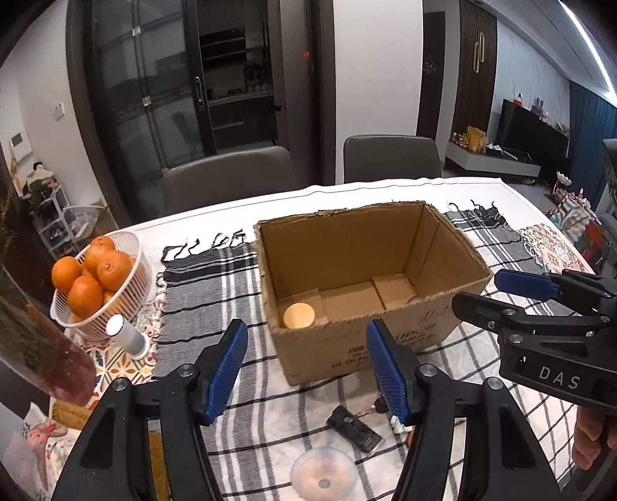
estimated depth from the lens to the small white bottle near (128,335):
26.8 cm
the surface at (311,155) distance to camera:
164.1 cm
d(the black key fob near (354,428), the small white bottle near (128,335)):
32.6 cm
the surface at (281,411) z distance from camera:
24.8 cm
